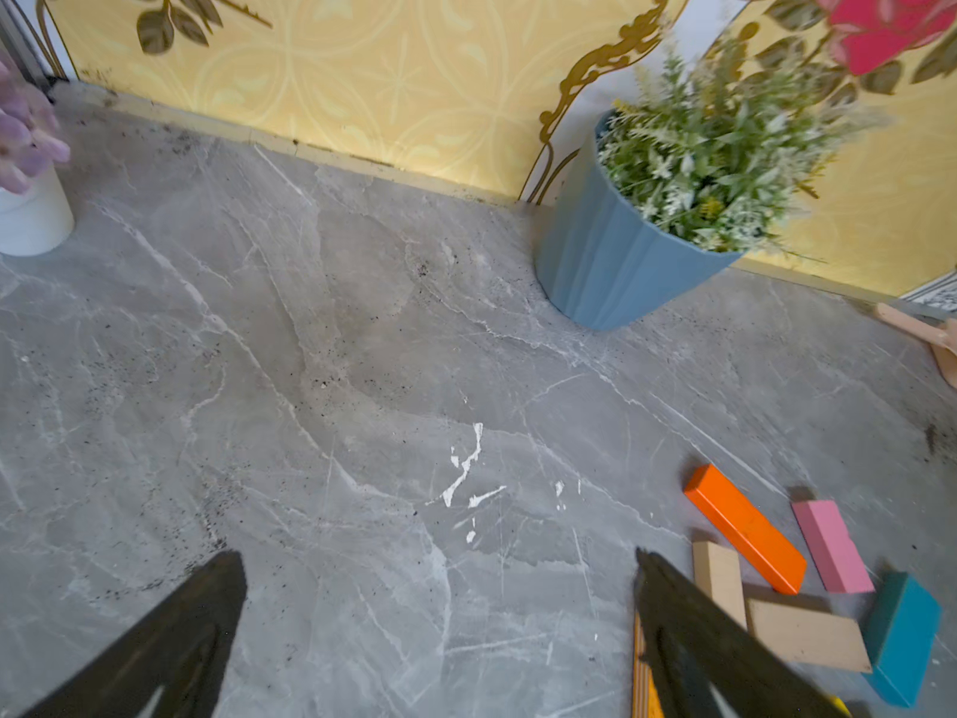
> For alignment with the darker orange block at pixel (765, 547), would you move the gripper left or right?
right
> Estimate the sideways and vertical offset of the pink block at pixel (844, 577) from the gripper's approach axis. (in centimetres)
right: 30.8; down: 19.0
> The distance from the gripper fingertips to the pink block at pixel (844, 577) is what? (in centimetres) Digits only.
38.5
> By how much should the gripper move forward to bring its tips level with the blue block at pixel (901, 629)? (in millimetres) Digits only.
108
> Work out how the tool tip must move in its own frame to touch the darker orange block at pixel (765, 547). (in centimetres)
right: 24.5; down: 16.8; forward: 13.8
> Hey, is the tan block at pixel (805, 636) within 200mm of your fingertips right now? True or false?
false
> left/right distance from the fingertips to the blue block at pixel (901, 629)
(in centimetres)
right: 33.7
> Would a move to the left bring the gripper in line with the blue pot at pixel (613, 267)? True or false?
false
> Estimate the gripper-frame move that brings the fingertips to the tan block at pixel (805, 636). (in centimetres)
right: 26.6; down: 21.3; forward: 10.5
